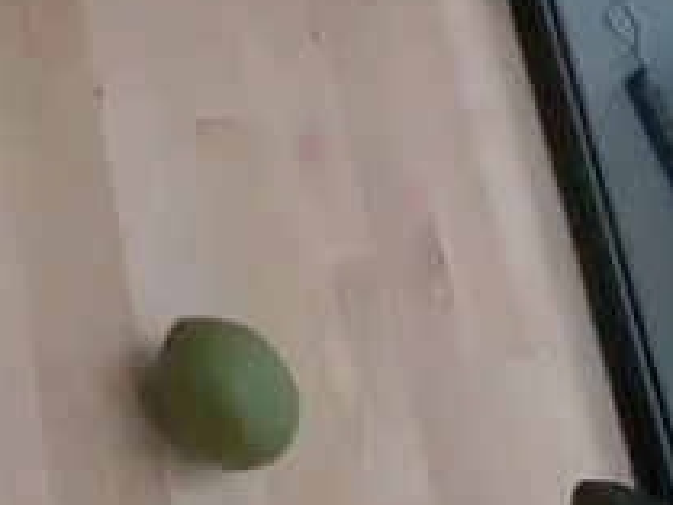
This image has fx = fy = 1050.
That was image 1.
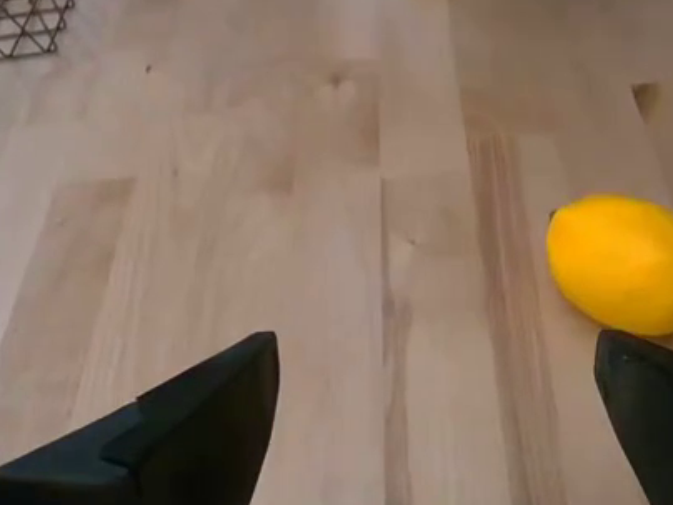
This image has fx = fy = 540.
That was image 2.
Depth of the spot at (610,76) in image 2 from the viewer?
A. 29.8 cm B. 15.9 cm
A.
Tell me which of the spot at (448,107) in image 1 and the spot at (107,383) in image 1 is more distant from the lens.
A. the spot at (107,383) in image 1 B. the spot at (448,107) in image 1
B.
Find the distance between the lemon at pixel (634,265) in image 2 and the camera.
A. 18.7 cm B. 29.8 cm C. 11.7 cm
A.
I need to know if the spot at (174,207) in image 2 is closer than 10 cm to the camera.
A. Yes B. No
B.
